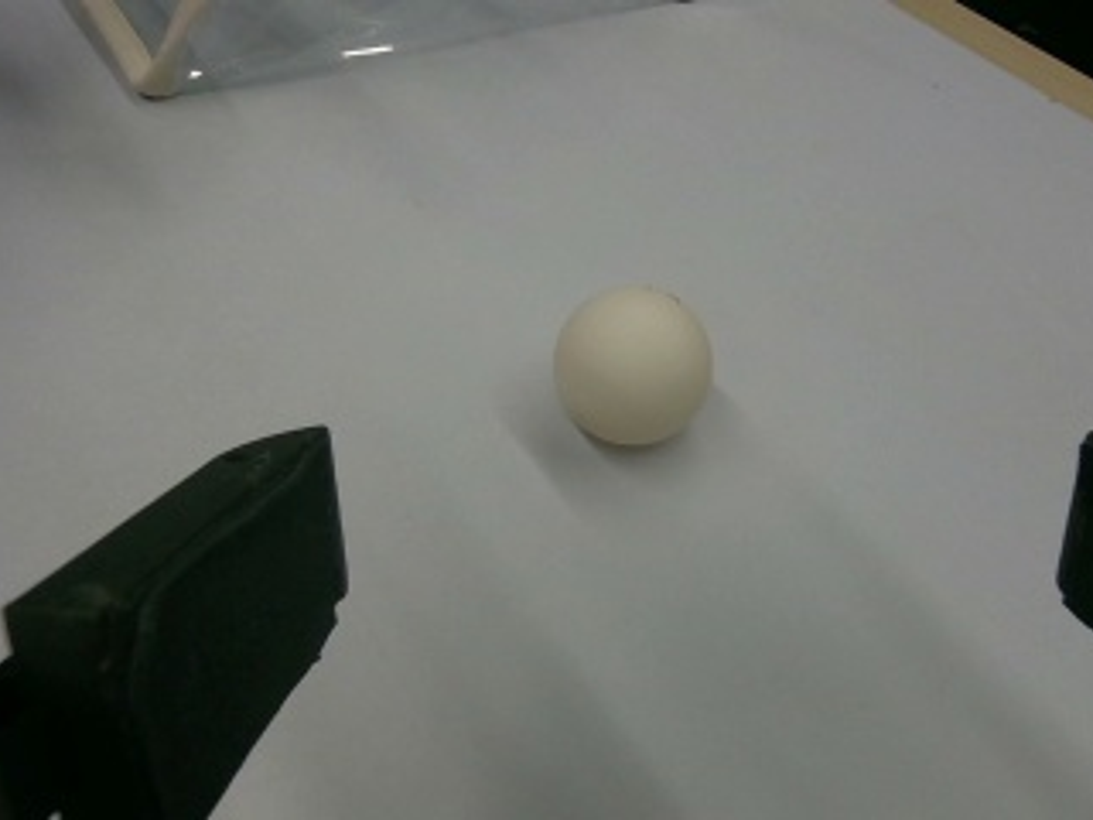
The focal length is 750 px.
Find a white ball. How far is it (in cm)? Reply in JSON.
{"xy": [633, 363], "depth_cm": 17.0}
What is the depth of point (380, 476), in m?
0.18
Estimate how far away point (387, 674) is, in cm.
15.2
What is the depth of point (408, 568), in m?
0.17
